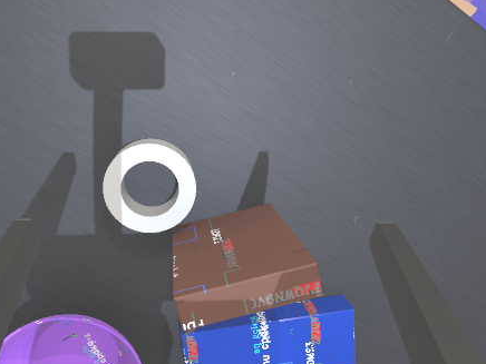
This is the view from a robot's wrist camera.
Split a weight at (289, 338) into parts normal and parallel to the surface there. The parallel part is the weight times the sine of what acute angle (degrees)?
0
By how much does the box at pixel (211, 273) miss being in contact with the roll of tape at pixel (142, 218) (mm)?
6
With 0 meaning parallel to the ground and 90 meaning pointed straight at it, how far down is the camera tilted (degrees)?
73
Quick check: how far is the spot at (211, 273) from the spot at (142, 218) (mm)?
64
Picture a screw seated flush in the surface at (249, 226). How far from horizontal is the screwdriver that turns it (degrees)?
0
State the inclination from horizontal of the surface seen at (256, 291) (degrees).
0
